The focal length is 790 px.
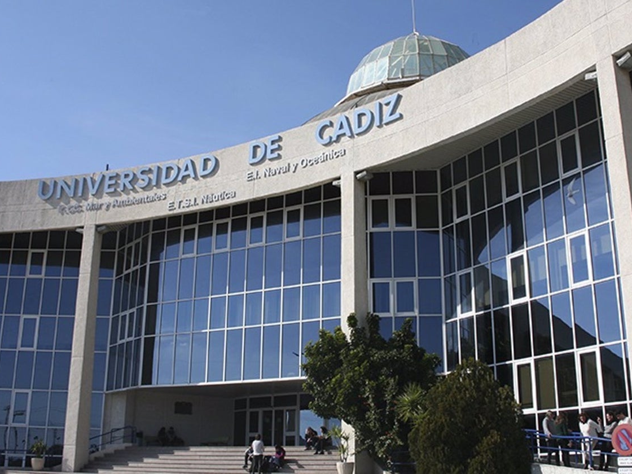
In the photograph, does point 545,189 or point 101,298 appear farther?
point 101,298

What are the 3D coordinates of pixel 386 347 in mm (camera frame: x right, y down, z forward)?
(2120, 3303, 23555)

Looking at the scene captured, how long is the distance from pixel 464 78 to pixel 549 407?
982cm

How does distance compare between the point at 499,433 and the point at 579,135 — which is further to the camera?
the point at 579,135

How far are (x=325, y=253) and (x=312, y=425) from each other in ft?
23.7

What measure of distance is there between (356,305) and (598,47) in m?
10.4

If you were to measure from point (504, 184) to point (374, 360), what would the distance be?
22.2ft

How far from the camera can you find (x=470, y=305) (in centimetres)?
2467

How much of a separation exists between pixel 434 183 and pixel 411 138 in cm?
264

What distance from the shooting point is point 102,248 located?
34.9 meters

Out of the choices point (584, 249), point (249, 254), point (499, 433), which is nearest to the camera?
point (499, 433)

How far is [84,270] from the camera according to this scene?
31561 mm

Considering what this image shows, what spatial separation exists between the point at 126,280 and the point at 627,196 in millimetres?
22262

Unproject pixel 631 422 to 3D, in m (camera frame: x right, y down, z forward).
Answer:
(6.38, 3.76, 15.94)

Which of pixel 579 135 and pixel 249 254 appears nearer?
pixel 579 135

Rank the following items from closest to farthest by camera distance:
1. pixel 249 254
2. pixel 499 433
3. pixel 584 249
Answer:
pixel 499 433 < pixel 584 249 < pixel 249 254

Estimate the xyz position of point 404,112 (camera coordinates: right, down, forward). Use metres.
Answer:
(2.84, -4.00, 25.17)

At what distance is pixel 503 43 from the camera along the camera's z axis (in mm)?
22535

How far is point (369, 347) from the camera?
23.6 metres

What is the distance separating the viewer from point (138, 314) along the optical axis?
32.2 metres

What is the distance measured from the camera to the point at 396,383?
2221 centimetres

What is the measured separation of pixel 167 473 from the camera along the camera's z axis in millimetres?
26623

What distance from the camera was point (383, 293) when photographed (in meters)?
26.3
